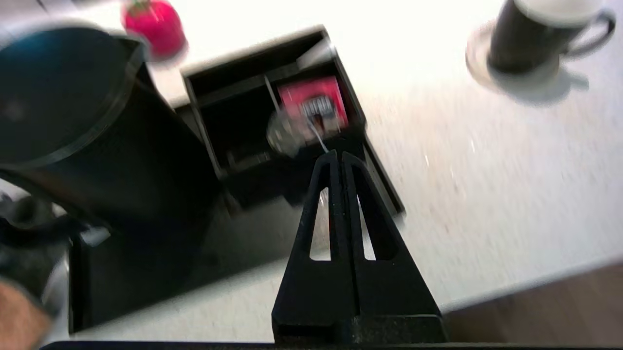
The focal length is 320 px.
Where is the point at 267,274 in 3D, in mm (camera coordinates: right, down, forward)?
(-50, 98, 331)

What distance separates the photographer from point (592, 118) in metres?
0.388

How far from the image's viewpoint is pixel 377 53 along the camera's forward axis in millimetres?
446

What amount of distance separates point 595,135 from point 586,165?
0.153 ft

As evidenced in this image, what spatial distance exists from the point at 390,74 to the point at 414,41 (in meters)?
0.073

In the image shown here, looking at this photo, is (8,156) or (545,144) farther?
(545,144)

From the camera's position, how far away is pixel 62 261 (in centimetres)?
33.6

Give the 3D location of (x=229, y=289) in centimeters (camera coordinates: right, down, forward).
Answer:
(-8.9, 11.3, 32.6)

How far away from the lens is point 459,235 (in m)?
0.336

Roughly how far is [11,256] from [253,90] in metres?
0.308

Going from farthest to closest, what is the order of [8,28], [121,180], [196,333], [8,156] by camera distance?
[8,28] → [196,333] → [121,180] → [8,156]

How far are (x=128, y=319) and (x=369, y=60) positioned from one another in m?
0.426

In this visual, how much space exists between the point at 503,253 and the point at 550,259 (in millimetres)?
46

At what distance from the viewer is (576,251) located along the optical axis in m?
0.322

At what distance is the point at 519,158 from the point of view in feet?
1.211

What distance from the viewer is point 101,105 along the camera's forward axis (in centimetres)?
19.7

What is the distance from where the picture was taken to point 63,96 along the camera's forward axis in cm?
19.9

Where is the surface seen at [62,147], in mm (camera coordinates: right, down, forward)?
(-156, -20, 191)

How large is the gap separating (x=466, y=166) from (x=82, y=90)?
1.201ft

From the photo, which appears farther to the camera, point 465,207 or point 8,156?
point 465,207

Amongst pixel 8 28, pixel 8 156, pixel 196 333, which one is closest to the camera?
pixel 8 156

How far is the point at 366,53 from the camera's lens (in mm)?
447

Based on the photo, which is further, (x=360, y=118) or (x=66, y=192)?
(x=360, y=118)
